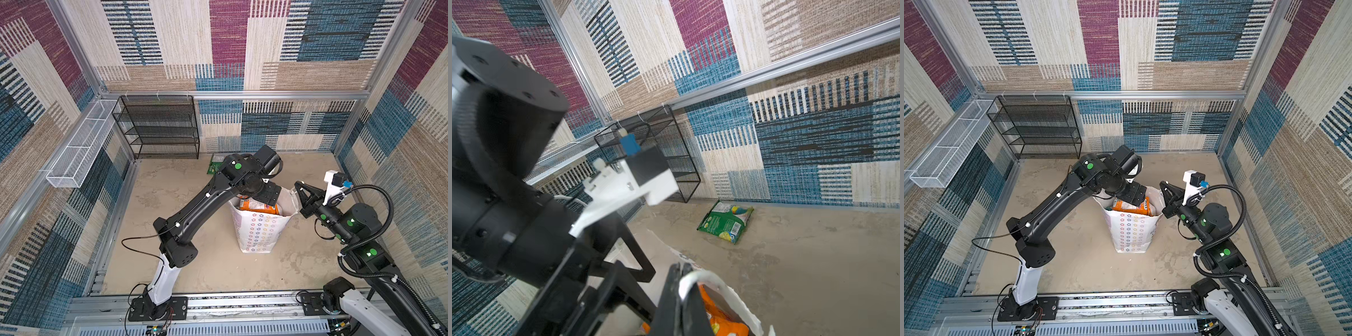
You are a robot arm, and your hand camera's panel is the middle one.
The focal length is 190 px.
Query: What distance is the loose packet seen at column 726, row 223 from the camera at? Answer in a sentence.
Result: The z-distance from the camera to the loose packet seen at column 726, row 223 is 58.7 centimeters.
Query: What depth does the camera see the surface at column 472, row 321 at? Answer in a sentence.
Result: The range from the camera to the surface at column 472, row 321 is 58.0 centimeters.
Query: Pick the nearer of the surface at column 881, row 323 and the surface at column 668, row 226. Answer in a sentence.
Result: Of the surface at column 881, row 323 and the surface at column 668, row 226, the camera is closer to the surface at column 881, row 323.
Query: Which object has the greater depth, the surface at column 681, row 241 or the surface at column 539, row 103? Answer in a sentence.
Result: For the surface at column 681, row 241 versus the surface at column 539, row 103, the deeper object is the surface at column 681, row 241.
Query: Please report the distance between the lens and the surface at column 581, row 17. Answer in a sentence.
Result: Along the camera's viewing axis, the surface at column 581, row 17 is 70.8 centimeters out.
